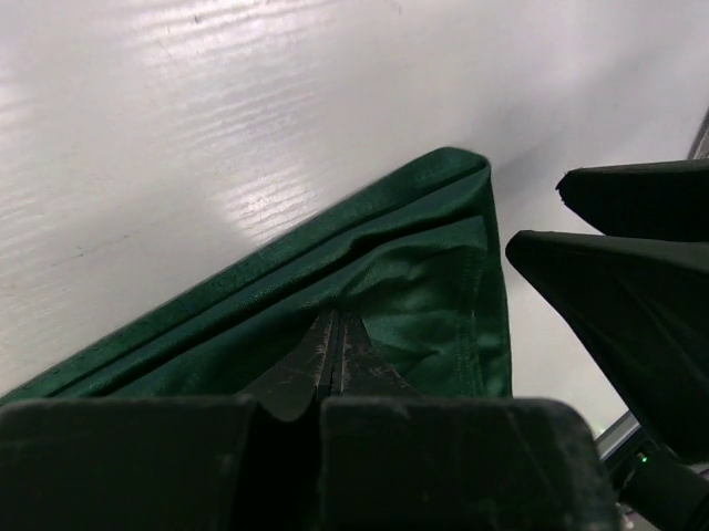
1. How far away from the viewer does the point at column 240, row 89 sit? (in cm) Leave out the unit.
12.0
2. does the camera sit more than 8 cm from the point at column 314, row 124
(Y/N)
Y
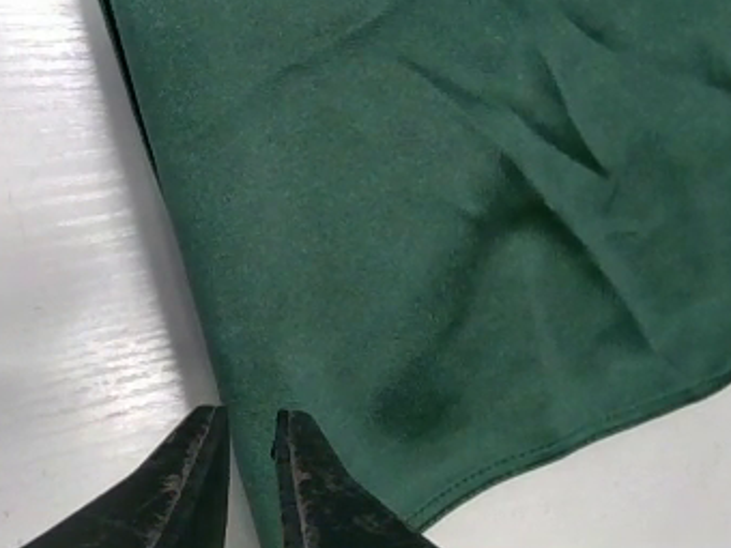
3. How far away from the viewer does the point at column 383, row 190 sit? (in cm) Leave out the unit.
22.7
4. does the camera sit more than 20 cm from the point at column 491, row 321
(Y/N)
Y
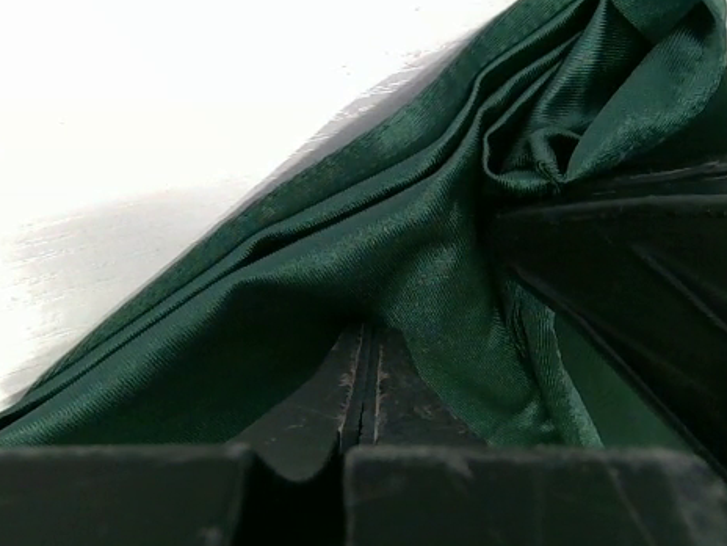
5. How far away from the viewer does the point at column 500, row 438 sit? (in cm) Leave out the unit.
17.4
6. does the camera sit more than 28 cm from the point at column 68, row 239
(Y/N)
N
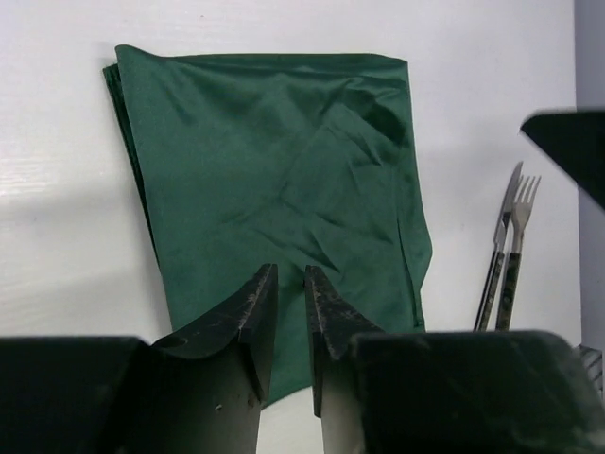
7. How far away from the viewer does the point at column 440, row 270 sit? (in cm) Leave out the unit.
38.4
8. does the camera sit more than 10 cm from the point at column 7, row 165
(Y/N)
Y
